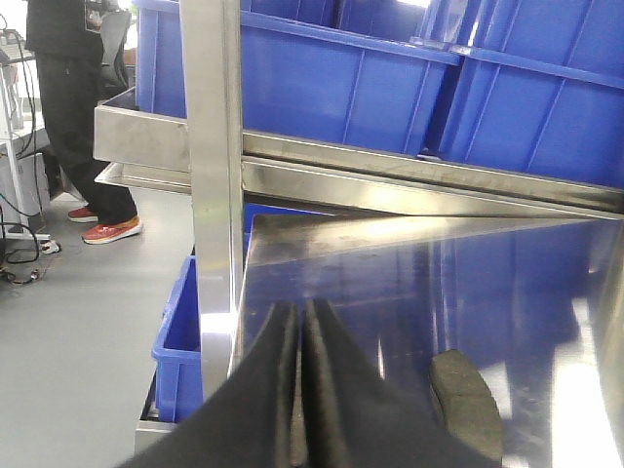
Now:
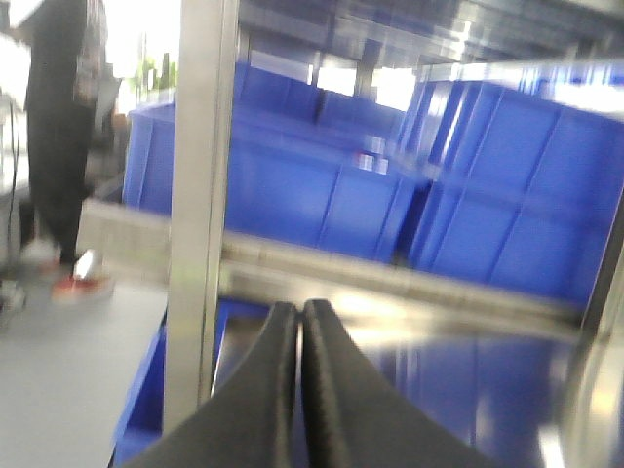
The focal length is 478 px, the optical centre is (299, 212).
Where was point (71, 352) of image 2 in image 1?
[107, 289]
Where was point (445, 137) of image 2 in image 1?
[475, 13]
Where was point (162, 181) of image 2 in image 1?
[174, 81]
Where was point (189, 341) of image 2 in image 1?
[217, 245]
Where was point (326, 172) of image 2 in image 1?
[347, 54]
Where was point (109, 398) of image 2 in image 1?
[148, 328]
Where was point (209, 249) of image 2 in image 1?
[229, 146]
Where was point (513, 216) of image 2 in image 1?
[553, 92]
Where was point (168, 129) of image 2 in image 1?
[174, 20]
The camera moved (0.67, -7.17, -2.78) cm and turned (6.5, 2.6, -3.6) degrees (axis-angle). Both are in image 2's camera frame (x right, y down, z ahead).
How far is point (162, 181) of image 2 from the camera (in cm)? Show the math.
Same point in image 1: (174, 81)
Lens distortion: small
Without the rotation = (174, 81) rotated by (-6.5, -2.6, 3.6) degrees = (161, 128)
Disparity in y = 128 - 181 = -53 px
Pixels from centre = 128 - 212 = -84 px
Depth = (focal length · move down - pixels from centre · move ahead) / disparity = (478 · (-7.17) - (-84) · (-2.78)) / (-53) = (-3427.26 - 233.52) / (-53) = -3660.78 / (-53) = 69.1 cm
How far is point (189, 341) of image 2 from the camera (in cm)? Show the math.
Same point in image 1: (217, 245)
Lens distortion: small
Without the rotation = (217, 245) rotated by (-6.5, -2.6, 3.6) degrees = (189, 295)
Disparity in y = 295 - 341 = -46 px
Pixels from centre = 295 - 212 = 83 px
Depth = (focal length · move down - pixels from centre · move ahead) / disparity = (478 · (-7.17) - 83 · (-2.78)) / (-46) = (-3427.26 - (-230.74)) / (-46) = -3196.52 / (-46) = 69.5 cm
